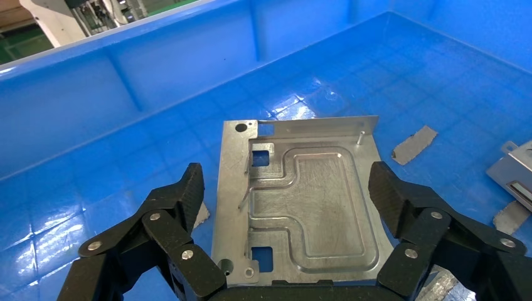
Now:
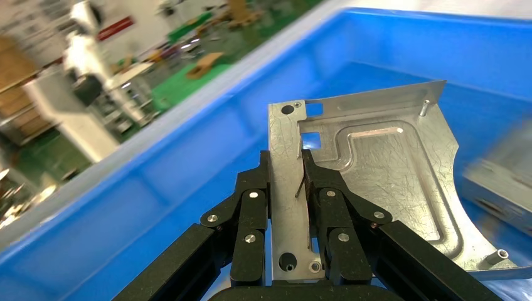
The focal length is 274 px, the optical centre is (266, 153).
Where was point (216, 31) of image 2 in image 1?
out of view
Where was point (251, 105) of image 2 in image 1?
[264, 20]
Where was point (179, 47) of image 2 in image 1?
out of view
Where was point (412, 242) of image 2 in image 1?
on the gripper
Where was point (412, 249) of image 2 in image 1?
on the gripper
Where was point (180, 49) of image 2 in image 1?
out of view
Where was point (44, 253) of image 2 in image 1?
out of view
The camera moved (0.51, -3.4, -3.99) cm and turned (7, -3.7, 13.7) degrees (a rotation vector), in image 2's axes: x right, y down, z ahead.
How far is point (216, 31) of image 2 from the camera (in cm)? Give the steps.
Match in image 1: out of view, so can't triangulate
Estimated depth ≈ 353.7 cm
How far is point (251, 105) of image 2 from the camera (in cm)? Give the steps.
Match in image 1: (264, 20)
Lens distortion: small
Corrected for the turn = (264, 20) rotated by (-7, 3.7, -13.7) degrees = (255, 61)
Disparity in y = 61 − 105 = -44 px
Pixels from centre = 61 − 153 = -92 px
Depth = (focal length × move down − pixels from centre × move ahead) / disparity = (274 × (-3.4) − (-92) × (-3.99)) / (-44) = (-931.6 − 367.08) / (-44) = -1298.68 / (-44) = 29.5 cm
